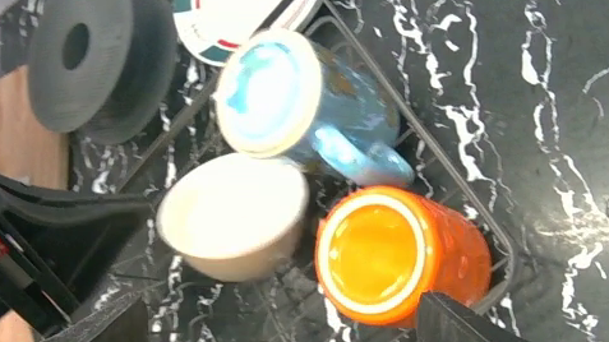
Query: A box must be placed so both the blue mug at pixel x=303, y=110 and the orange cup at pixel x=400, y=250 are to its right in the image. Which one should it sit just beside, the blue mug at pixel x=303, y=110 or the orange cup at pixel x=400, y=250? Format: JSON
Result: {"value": "the blue mug"}
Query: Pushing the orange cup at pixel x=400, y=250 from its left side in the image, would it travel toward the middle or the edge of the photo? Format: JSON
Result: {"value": "the edge"}
